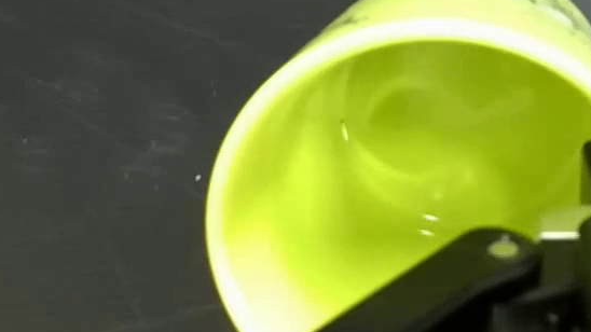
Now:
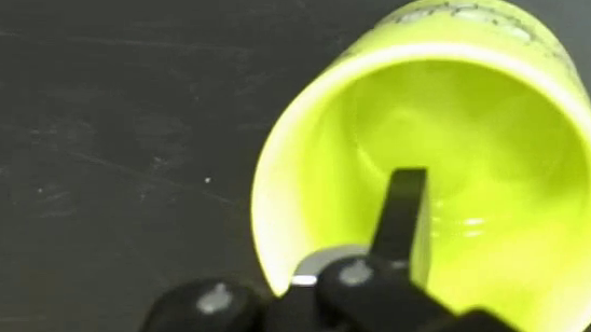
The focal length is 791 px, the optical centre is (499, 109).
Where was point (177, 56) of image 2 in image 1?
[206, 46]
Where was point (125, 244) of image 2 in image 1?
[93, 219]
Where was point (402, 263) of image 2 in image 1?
on the gripper
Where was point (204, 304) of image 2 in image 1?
on the gripper
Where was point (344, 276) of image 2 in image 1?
on the gripper
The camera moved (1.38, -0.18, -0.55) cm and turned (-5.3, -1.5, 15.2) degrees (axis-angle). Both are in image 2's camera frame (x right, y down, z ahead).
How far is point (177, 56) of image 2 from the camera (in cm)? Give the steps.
In image 1: (206, 46)
Lens distortion: small
Corrected for the turn = (206, 46) rotated by (5.3, 1.5, -15.2) degrees = (211, 50)
Shift in x = 211 - 177 = 34 px
Pixels from centre = 211 - 499 = -288 px
Depth = (focal length × move right - pixels from centre × move ahead) / shift = (791 × 1.38 - (-288) × (-0.55)) / 34 = (1091.58 - 158.4) / 34 = 933.18 / 34 = 27.4 cm
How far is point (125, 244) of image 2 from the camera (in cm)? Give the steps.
In image 1: (93, 219)
Lens distortion: small
Corrected for the turn = (93, 219) rotated by (5.3, 1.5, -15.2) degrees = (156, 242)
Shift in x = 156 - 125 = 31 px
Pixels from centre = 156 - 499 = -343 px
Depth = (focal length × move right - pixels from centre × move ahead) / shift = (791 × 1.38 - (-343) × (-0.55)) / 31 = (1091.58 - 188.65) / 31 = 902.93 / 31 = 29.1 cm
